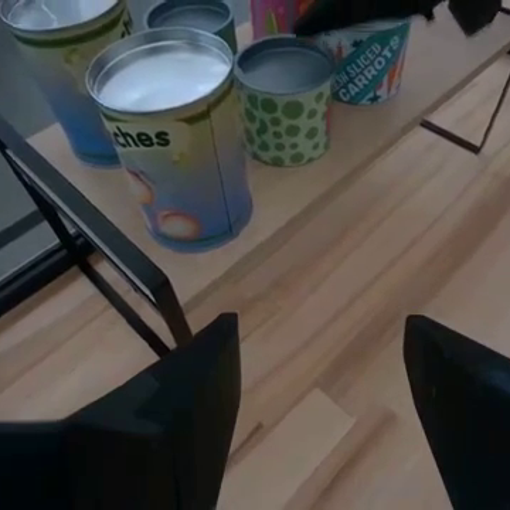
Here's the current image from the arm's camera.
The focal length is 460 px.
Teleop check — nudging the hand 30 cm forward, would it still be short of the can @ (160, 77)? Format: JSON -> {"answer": false}
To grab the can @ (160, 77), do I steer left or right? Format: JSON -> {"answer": "left"}
